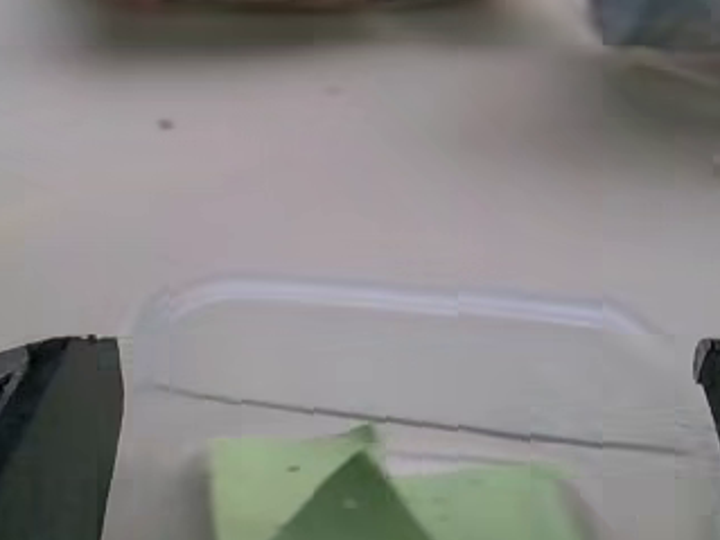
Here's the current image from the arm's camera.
Q1. Which of these two is further from the camera: the spot at x=488, y=3, the spot at x=682, y=7?
A1. The spot at x=488, y=3

Q2. what is distance of the spot at x=441, y=443 to the camera
Measure in millimetres.
A2. 256mm

Q3. Which is nearest the camera out of the spot at x=59, y=367 and the spot at x=524, y=502?
A3. The spot at x=59, y=367

Q4. i need the depth for the spot at x=396, y=416
Measure in millimetres.
A4. 260mm

Q5. How far is the spot at x=712, y=93 from me, looking through this camera? Measure in millimetres.
A5. 395mm

Q6. How far are the spot at x=682, y=7 and the spot at x=712, y=93 from each other? Measure in millimetres.
A6. 45mm

